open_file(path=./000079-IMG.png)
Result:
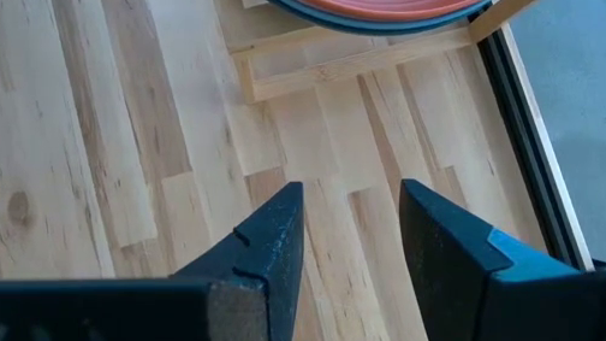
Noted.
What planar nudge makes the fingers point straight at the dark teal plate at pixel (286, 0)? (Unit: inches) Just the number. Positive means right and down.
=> -1.0, -1.9
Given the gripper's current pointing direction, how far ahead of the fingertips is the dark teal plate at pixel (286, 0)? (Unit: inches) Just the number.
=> 3.8
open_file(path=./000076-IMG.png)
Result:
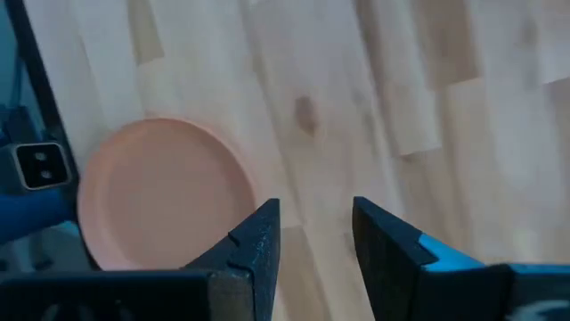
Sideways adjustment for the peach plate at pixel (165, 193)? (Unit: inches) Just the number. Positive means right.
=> -5.5
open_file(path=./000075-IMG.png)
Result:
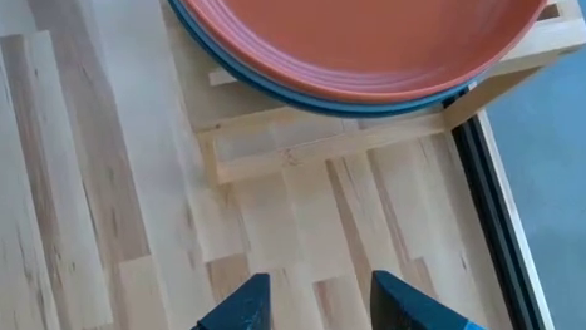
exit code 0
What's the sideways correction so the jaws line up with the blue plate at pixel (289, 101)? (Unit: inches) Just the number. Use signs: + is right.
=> -0.3
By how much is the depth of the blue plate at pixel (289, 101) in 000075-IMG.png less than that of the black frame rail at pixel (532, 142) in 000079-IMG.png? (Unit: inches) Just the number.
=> 8.3
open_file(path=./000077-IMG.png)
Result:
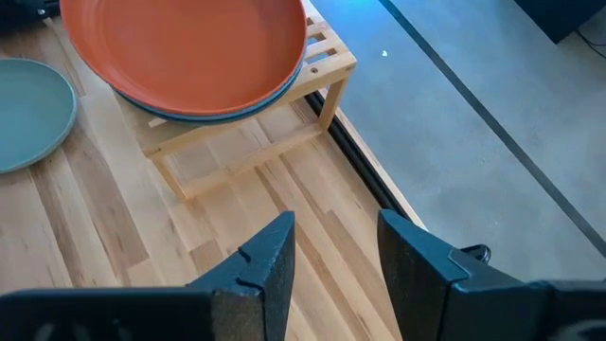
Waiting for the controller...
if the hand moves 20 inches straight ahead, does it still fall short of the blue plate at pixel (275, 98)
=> No
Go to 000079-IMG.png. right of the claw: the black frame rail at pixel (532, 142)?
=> Yes
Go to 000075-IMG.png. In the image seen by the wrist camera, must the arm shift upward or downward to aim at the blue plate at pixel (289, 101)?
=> up
